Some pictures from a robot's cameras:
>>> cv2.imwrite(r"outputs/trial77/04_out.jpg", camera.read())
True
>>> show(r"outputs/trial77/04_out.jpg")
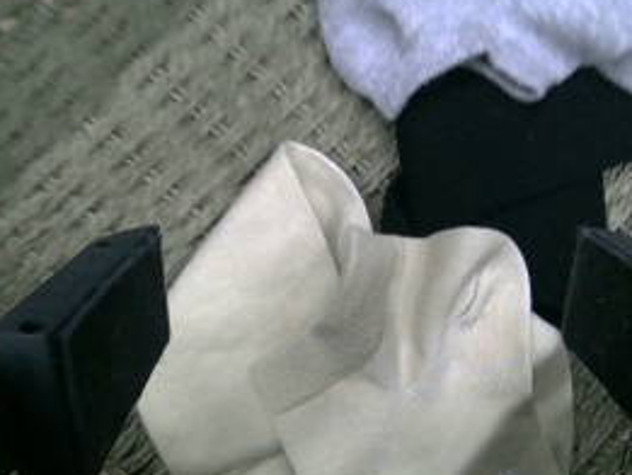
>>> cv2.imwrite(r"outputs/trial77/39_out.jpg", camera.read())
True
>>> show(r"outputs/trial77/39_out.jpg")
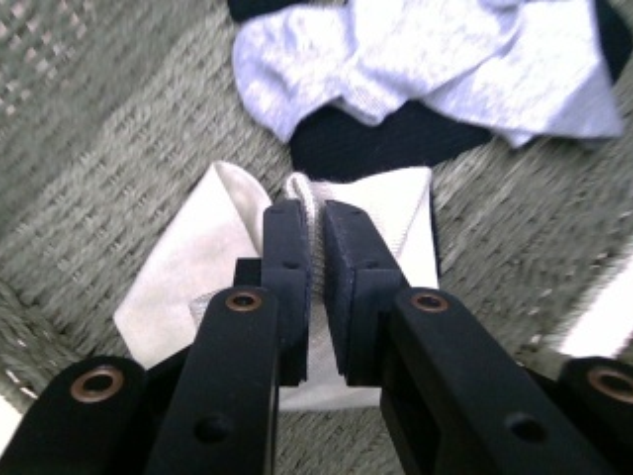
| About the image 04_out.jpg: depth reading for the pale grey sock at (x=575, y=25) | 16.1 cm |
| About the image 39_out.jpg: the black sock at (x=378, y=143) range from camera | 21.3 cm |
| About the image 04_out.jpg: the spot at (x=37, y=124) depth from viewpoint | 19.4 cm |
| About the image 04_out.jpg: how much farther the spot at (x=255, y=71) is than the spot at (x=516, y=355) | 3.3 cm |
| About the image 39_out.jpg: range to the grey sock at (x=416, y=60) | 20.5 cm |
